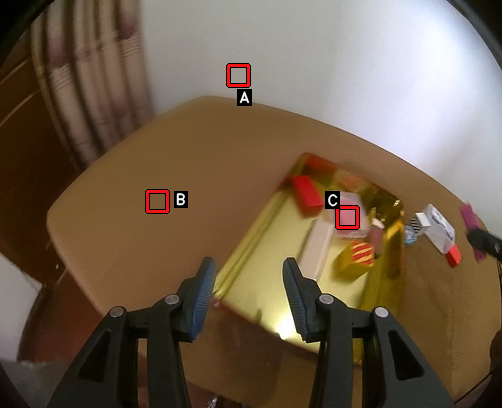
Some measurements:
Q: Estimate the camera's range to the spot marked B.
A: 26.4 cm
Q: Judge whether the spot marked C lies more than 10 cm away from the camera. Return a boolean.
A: True
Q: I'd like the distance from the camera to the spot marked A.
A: 46.9 cm
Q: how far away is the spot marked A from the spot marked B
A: 45.2 cm
